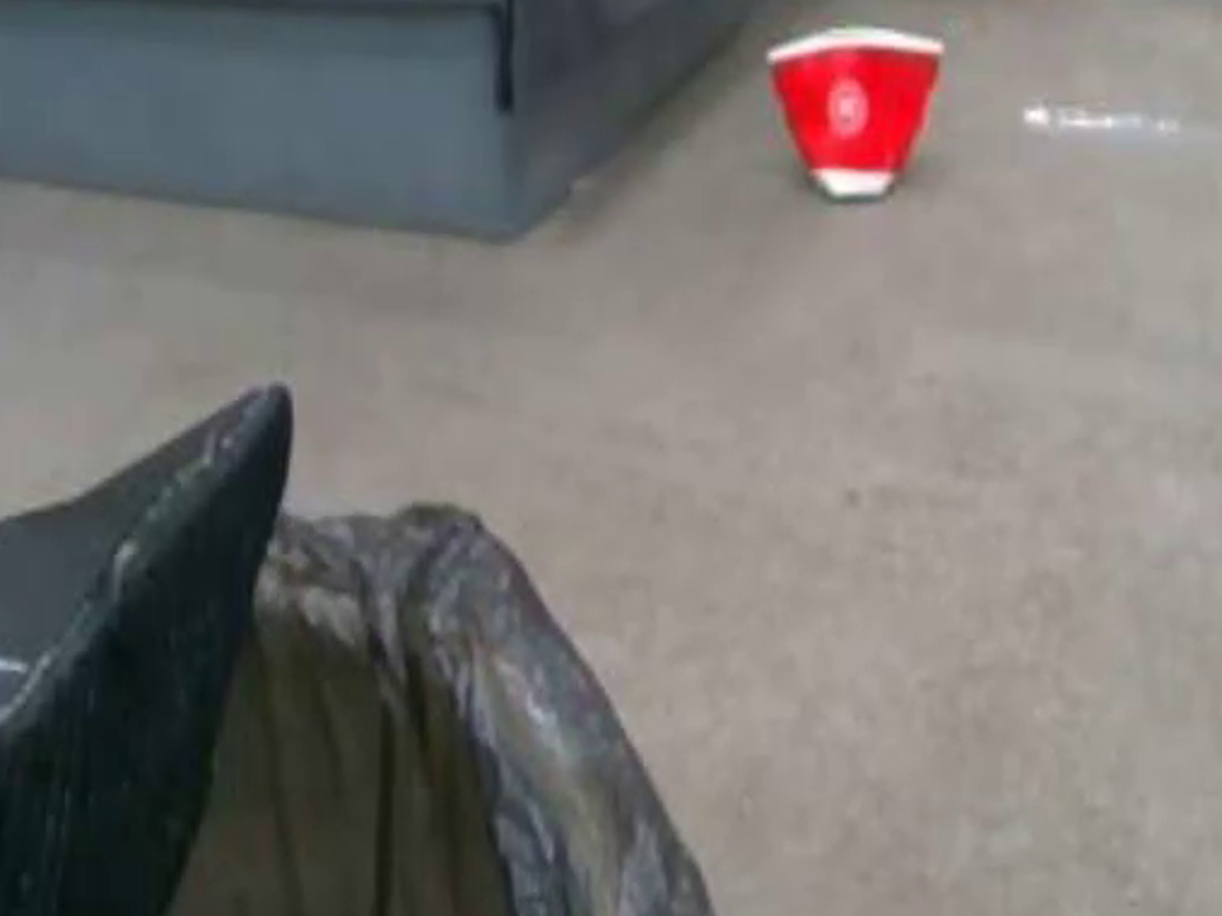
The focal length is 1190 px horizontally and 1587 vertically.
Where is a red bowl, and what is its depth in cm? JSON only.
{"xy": [856, 107], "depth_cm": 103.8}
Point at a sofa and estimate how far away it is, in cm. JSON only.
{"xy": [210, 8], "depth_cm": 108.4}
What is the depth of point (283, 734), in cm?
27.6
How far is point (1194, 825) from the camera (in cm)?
53.8
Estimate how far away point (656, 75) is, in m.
1.255
